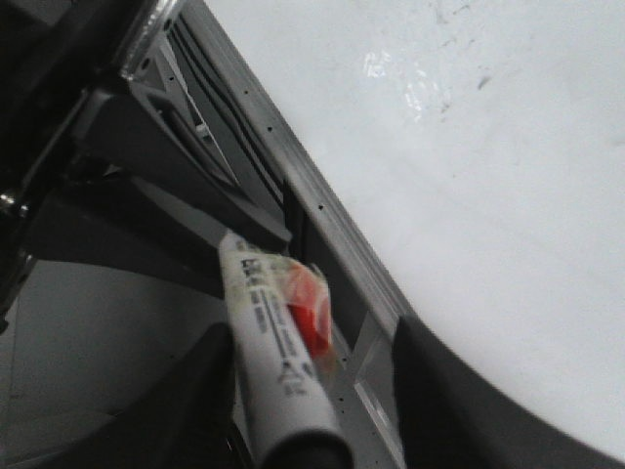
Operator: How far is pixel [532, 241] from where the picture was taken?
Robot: 7.8 inches, roughly.
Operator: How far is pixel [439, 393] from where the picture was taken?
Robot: 3.3 inches, roughly.
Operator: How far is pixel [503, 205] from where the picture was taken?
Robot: 8.1 inches, roughly.
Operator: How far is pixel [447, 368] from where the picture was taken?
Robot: 3.4 inches, roughly.
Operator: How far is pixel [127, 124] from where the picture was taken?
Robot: 5.5 inches, roughly.
